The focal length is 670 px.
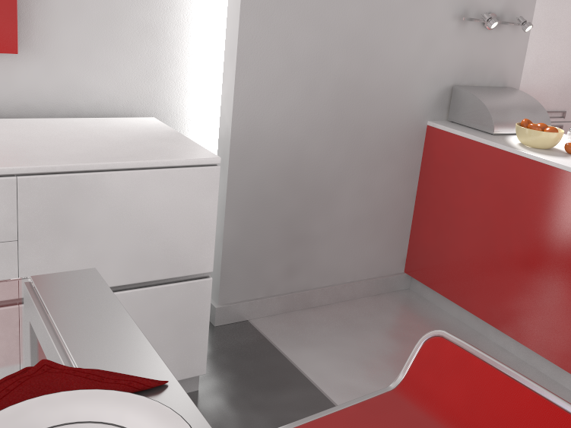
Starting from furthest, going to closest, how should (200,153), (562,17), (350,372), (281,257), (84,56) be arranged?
(562,17) → (281,257) → (350,372) → (84,56) → (200,153)

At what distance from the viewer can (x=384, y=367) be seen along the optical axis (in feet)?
8.94

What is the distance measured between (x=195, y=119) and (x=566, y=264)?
1599mm

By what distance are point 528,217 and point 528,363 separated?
63 cm

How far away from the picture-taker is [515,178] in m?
2.76

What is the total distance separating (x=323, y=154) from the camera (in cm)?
294

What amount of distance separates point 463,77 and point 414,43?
37cm

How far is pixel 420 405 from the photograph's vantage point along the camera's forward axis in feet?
3.91

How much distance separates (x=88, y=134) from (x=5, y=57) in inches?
17.0

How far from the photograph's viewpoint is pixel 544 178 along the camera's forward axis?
2637mm

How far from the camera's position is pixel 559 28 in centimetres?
345

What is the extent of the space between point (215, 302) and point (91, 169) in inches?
44.7

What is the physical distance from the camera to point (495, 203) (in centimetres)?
287

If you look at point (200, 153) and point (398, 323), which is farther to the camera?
point (398, 323)

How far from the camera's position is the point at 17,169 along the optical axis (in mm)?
1852

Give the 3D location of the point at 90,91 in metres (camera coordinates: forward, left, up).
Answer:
(2.56, 0.73, 0.46)

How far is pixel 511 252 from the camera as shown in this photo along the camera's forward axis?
9.26ft

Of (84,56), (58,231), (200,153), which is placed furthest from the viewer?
(84,56)

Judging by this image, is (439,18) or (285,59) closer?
(285,59)

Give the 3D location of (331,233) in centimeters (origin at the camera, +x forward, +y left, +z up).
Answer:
(311, -21, -9)

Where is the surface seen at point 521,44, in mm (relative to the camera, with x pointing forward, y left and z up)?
(3347, -1204, 863)

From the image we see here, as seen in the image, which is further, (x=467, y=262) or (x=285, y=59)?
(x=467, y=262)

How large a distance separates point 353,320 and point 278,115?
3.31 feet
